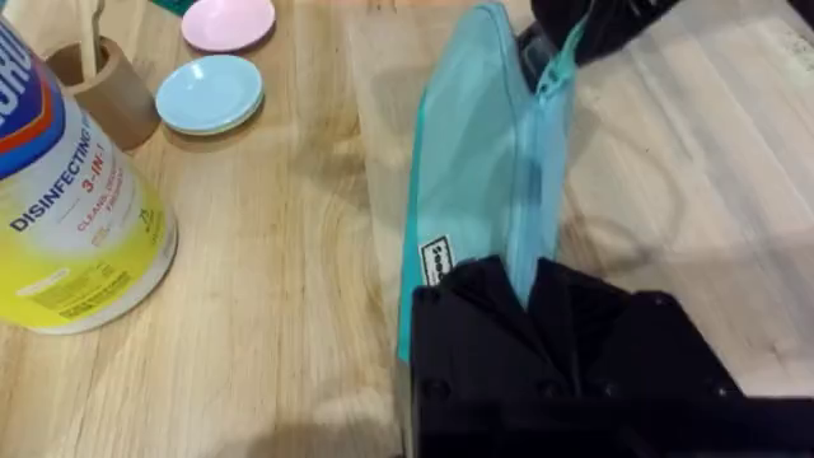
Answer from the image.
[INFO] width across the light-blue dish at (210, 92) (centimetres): 8.1
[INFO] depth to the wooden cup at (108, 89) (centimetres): 30.4
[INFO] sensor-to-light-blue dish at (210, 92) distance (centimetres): 35.4
